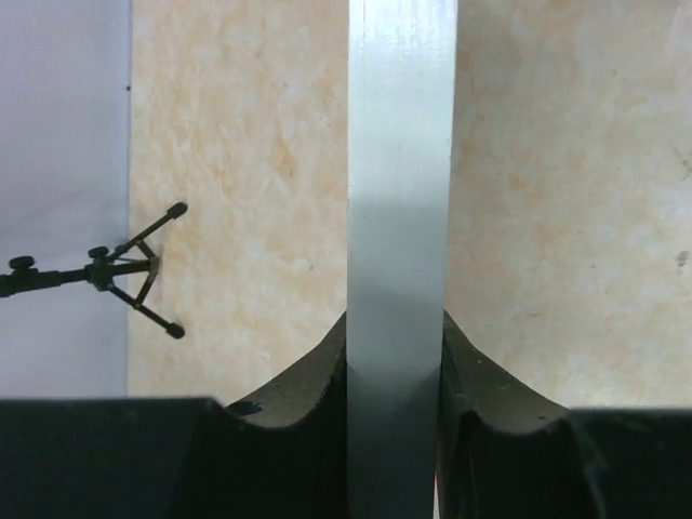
> What depth would a depth sensor at the camera report for pixel x=494, y=169? Answer in a sentence.
I'd estimate 0.374 metres.
> For the log: distance between pixel x=652, y=394 and pixel x=53, y=345? Tell me briefly.
0.690 metres
> How far is pixel x=53, y=345 from where the picture was taken? Tell me briefly.
0.648 metres.
> Give me the depth of pixel x=368, y=417. Tell me briefly.
0.108 metres or so.
